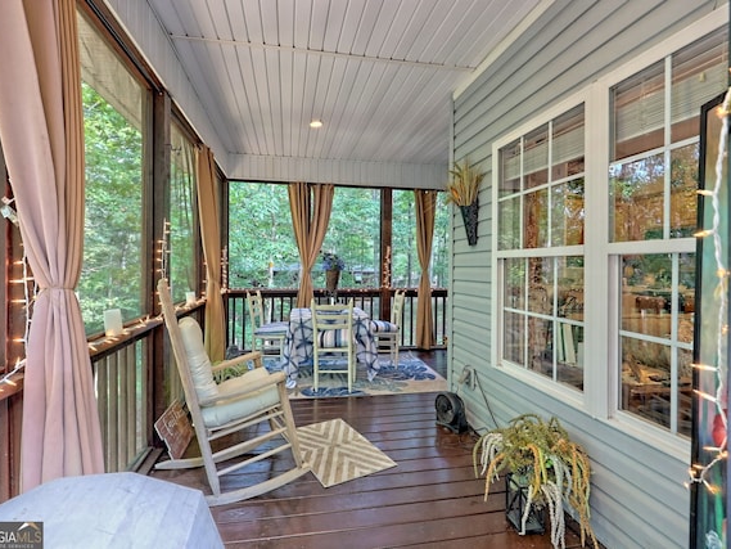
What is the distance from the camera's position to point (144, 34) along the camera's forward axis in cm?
223

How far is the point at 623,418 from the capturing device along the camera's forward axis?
1.69 m

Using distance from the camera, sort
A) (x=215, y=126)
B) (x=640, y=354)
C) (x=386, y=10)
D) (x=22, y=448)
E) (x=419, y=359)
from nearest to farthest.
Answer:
(x=22, y=448) → (x=640, y=354) → (x=386, y=10) → (x=215, y=126) → (x=419, y=359)

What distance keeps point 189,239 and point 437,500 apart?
325 cm

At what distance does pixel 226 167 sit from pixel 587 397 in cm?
516

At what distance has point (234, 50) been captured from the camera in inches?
111

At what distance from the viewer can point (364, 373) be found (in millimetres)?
4681

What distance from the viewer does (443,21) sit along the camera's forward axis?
2446mm

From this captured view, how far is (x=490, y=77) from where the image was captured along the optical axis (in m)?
2.86

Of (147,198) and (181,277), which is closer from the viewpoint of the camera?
(147,198)

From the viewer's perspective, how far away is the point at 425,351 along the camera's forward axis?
19.5ft

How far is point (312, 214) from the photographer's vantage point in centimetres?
590

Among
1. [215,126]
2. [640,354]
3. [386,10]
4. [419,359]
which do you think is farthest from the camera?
[419,359]

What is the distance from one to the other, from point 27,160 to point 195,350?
1.29 meters

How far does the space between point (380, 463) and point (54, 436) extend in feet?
5.95

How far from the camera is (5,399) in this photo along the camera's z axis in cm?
131

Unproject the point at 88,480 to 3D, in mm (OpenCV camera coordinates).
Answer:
(-702, 521, 982)

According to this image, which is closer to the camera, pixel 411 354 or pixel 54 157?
pixel 54 157

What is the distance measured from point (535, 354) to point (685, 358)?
0.96m

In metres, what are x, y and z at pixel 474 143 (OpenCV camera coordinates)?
(0.90, -1.08, 3.13)

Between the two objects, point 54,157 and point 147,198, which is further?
point 147,198

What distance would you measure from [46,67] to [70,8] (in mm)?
332

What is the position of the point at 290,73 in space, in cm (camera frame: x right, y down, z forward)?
(-61, -166, 318)
